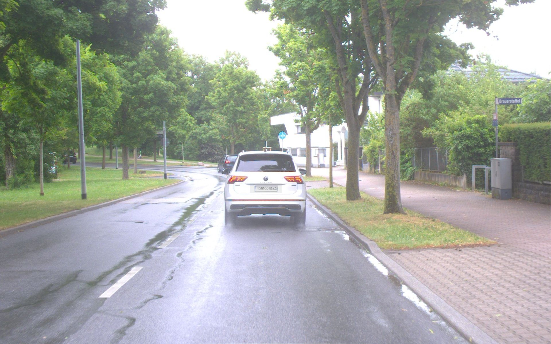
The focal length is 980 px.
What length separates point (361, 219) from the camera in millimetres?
20600

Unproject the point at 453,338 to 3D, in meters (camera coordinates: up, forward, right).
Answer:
(-1.41, 8.25, 1.51)

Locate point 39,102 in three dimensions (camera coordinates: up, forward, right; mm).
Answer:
(2038, 30599, -7299)

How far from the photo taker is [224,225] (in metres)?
20.5

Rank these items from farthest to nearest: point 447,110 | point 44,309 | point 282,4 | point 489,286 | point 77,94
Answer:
point 447,110, point 77,94, point 282,4, point 489,286, point 44,309

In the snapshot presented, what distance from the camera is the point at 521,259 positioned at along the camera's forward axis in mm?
12978

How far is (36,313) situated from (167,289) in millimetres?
1889

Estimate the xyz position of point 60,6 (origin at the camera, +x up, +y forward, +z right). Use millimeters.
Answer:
(4055, 24758, -5354)

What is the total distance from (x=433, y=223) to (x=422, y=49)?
13.9 ft

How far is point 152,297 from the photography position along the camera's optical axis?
10592 mm

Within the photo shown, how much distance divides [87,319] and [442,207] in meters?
16.4

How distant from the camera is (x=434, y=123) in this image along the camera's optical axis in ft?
138

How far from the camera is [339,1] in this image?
2556cm

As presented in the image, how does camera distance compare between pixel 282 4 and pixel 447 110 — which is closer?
pixel 282 4

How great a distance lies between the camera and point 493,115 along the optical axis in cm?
3458

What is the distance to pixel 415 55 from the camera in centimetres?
2054

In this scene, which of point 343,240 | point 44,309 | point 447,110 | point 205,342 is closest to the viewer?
point 205,342

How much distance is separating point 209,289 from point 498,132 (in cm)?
2483

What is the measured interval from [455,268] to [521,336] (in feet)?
15.2

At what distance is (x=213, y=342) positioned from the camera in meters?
8.09

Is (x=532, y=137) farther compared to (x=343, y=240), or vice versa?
(x=532, y=137)

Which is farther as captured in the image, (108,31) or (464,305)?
(108,31)

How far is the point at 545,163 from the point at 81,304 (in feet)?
61.1
